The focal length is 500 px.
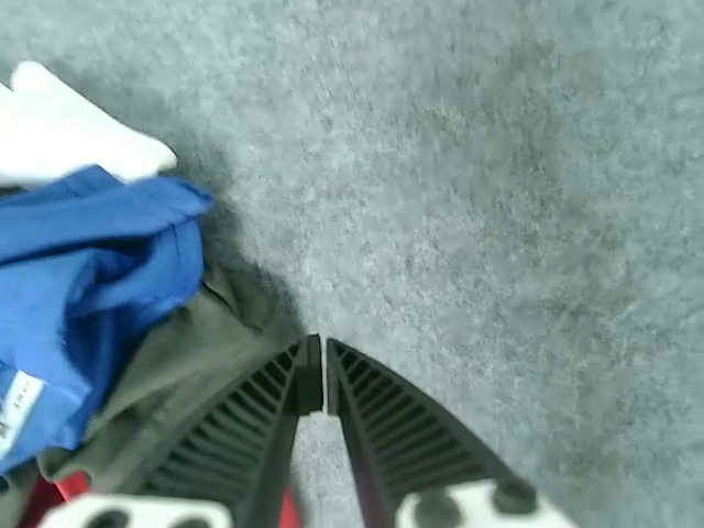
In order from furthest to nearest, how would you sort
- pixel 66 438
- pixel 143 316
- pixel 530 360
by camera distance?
pixel 530 360 → pixel 143 316 → pixel 66 438

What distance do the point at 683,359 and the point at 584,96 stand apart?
0.469 feet

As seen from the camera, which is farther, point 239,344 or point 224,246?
point 224,246

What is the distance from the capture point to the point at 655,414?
25.7 cm

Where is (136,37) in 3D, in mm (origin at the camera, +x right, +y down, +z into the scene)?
(-116, -123, 270)

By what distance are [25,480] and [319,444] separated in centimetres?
13.8

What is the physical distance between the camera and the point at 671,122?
24.8 cm

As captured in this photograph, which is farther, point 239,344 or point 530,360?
point 530,360

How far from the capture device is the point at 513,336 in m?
0.261

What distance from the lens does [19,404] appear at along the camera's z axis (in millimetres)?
199

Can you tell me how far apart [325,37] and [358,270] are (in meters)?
0.123

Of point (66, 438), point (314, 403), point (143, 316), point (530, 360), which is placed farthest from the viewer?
point (530, 360)

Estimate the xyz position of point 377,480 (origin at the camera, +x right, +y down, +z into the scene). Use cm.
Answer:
(0.5, 3.6, 8.3)

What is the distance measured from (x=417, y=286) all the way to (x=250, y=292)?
3.44 inches

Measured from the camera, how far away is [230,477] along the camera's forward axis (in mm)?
83

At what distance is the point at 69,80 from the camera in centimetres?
27.4

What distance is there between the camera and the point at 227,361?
0.236 meters

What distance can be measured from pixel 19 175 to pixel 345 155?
15.0cm

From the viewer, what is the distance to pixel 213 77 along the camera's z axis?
0.267 metres

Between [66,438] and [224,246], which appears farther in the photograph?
[224,246]

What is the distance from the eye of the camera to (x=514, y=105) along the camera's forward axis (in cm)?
25.5

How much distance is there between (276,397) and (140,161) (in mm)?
166

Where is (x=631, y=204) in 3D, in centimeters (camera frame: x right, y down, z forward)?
(14.2, -3.1, 25.2)
